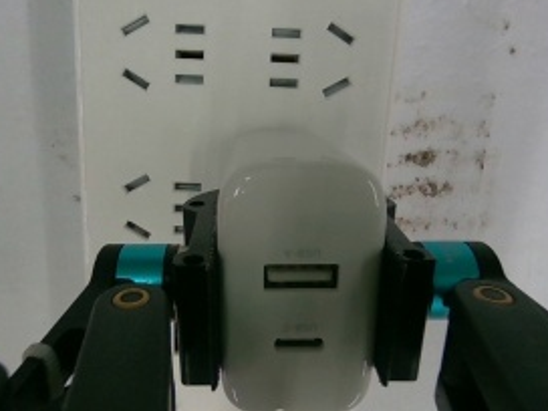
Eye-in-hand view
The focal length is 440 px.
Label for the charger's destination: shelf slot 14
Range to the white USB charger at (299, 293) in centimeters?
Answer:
8.4 cm.
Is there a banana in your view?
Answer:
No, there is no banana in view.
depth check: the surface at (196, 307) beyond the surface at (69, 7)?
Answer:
No.
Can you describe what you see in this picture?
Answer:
A gripper with black fingers and teal bands holds a white charger with two ports in front of a white panel of power sockets.
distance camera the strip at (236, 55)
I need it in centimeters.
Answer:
11.5 cm.
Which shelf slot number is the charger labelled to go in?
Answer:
Slot 14
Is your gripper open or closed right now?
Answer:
Closed around an object
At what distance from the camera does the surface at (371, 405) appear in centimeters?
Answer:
17.6 cm.
